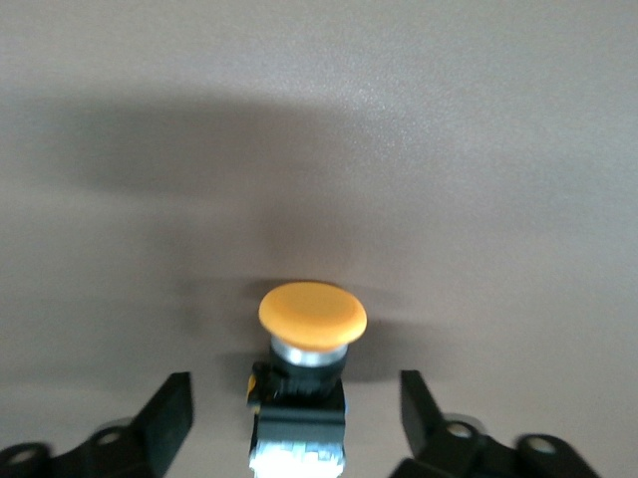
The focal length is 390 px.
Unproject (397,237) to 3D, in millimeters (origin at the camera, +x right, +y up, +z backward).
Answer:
(29, 1, -149)

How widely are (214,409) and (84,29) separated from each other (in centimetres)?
14.9

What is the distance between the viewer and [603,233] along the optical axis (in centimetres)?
15.6

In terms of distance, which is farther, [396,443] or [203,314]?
[396,443]

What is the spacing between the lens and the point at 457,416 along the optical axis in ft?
0.58

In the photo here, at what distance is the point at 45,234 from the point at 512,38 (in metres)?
0.18

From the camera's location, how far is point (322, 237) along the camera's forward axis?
14.7cm

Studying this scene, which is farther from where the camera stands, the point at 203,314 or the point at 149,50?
the point at 203,314

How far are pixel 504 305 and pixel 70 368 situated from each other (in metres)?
0.18

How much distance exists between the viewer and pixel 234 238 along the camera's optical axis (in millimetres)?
144

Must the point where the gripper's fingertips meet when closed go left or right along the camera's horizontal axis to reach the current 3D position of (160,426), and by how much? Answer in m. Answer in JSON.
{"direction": "left", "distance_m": 0.040}

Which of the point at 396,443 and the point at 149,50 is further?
the point at 396,443

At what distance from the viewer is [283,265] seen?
149mm

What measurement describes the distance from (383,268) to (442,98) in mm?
66

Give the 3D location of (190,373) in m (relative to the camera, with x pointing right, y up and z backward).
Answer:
(-0.054, -0.055, -0.158)

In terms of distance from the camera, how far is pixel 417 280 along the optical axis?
155 millimetres

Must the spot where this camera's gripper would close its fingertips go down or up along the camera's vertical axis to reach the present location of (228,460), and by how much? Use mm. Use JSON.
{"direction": "down", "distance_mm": 39}

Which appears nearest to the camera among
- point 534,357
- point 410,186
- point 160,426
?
point 160,426

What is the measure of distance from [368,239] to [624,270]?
0.367 feet

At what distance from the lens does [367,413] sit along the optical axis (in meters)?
0.17

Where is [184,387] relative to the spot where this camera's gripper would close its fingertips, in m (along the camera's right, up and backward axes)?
(-0.040, 0.005, 0.021)

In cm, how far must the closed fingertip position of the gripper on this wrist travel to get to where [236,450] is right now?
4.4

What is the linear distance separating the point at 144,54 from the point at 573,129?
15.5 centimetres

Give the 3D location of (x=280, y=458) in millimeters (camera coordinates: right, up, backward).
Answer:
(-14, -77, -135)

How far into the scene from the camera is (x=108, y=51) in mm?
124

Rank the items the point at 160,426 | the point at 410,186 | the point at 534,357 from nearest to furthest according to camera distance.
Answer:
the point at 160,426 < the point at 410,186 < the point at 534,357

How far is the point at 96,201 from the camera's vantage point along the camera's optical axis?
136 mm
